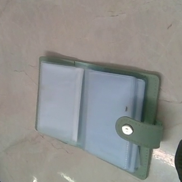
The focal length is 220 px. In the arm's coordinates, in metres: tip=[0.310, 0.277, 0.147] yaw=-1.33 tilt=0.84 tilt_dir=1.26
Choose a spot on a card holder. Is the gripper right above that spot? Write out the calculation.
Card holder: pixel (95, 116)
Going straight down, the gripper lands at: (176, 104)
Gap right in the image ≈ -0.081 m
Gap up in the image ≈ -0.022 m
Image right, in the arm's axes = (cos(yaw), sin(yaw)) = (cos(-1.33), sin(-1.33)) = (0.238, -0.971)
Image up, in the arm's axes = (-sin(yaw), cos(yaw)) = (0.971, 0.238)
Move = gap right * image right + gap up * image up = -0.081 * (0.238, -0.971) + (-0.022) * (0.971, 0.238) = (-0.041, 0.073) m
Goal = tip + move = (0.310, 0.277) + (-0.041, 0.073) = (0.269, 0.350) m
Distance to move = sqrt((-0.041)^2 + 0.073^2) = 0.084 m
Lined up (within 0.02 m)? 0.084 >= 0.02, so no
